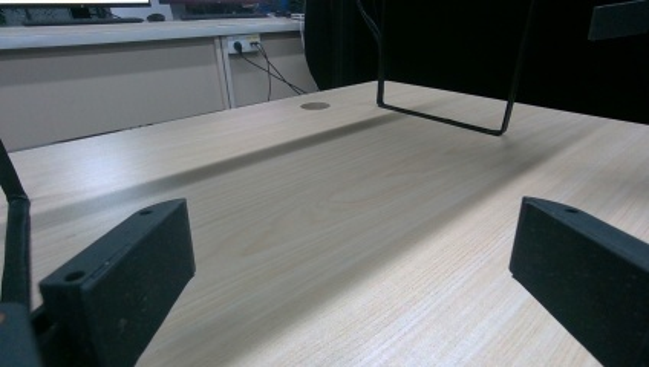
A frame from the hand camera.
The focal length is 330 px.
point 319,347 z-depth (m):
0.18
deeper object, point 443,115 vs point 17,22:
point 17,22
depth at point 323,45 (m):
1.65
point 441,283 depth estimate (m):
0.23
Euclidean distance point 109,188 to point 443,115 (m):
0.54
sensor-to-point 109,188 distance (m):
0.36
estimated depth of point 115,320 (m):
0.06
